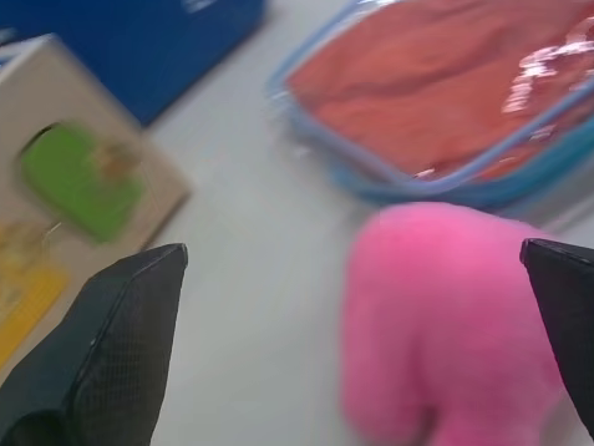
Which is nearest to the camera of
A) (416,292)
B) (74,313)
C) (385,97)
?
(74,313)

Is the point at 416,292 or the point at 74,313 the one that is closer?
the point at 74,313

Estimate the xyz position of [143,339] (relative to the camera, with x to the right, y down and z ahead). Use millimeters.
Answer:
(-24, 18, 76)

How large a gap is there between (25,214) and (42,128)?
4.5 centimetres

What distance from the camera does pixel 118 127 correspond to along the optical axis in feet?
0.919

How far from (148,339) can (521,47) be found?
20.4 centimetres

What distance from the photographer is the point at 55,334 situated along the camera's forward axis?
0.066 metres

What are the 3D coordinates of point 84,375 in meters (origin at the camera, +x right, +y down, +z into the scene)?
(-0.026, 0.019, 0.060)

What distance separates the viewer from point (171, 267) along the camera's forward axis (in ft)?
0.298

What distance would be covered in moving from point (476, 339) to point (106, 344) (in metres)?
0.095

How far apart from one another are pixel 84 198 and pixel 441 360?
0.216 metres

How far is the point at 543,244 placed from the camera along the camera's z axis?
9.6cm

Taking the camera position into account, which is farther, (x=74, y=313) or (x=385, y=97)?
(x=385, y=97)

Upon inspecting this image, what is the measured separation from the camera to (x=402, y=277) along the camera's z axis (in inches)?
5.60

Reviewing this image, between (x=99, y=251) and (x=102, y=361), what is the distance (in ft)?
0.783

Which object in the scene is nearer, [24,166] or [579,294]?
[579,294]

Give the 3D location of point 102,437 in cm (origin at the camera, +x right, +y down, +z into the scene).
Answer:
(-2.5, 2.8, 6.3)

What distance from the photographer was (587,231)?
187 millimetres

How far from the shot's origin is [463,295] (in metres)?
0.129

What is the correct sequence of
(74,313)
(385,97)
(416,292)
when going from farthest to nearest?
(385,97), (416,292), (74,313)

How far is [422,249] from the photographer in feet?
0.464

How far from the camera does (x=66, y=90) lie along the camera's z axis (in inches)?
10.18
